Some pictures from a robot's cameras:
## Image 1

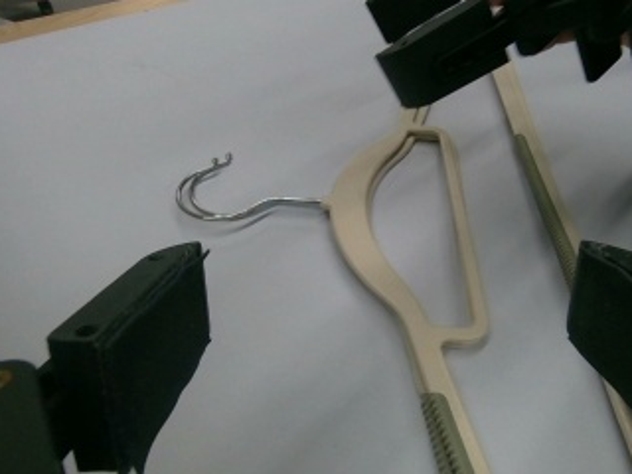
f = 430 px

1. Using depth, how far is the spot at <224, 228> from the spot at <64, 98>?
17.3 centimeters
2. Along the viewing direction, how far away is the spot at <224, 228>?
22.0 centimeters
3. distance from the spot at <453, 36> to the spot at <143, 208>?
17.1 centimeters
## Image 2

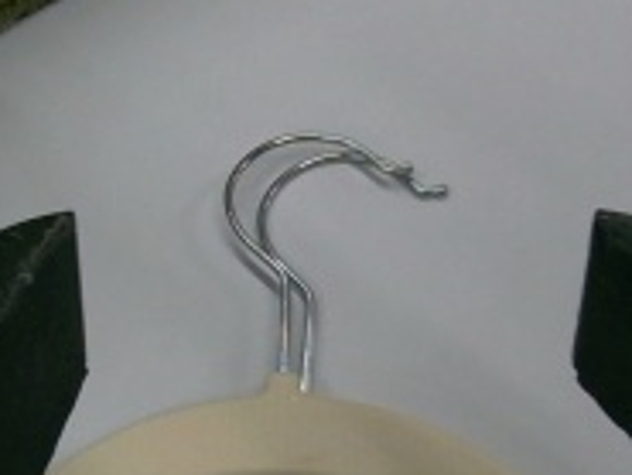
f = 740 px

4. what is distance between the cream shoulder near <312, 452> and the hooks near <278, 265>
5.1 centimeters
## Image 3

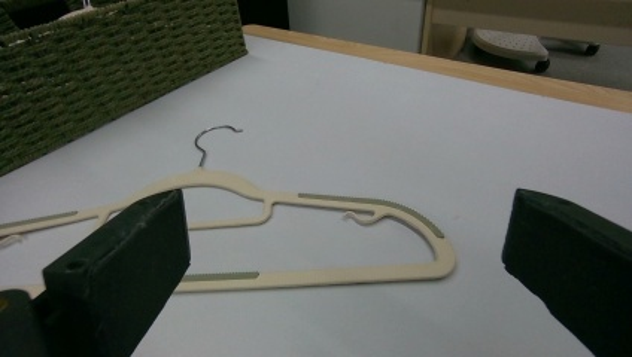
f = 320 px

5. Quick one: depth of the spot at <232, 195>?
28.7 centimeters
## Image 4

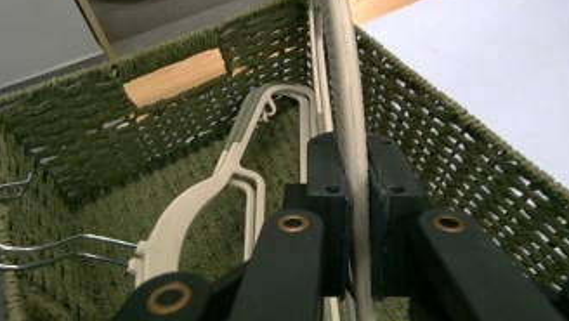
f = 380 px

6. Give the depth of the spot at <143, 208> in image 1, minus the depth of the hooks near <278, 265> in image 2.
3.2 centimeters
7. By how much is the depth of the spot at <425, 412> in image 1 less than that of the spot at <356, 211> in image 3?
10.2 centimeters
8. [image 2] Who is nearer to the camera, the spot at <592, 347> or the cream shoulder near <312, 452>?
the spot at <592, 347>
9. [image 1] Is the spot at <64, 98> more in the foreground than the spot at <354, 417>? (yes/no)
no
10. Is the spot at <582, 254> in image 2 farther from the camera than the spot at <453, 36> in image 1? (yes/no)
yes
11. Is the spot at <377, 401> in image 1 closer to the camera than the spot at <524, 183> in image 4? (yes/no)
yes
